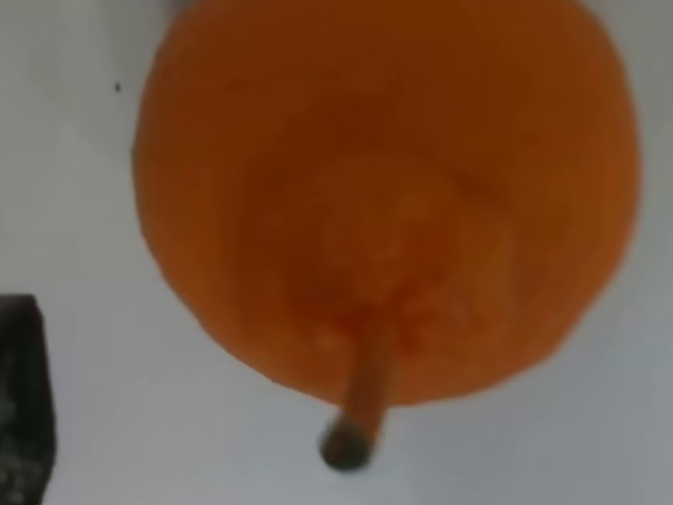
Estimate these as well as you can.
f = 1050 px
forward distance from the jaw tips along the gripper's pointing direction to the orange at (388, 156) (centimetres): 3
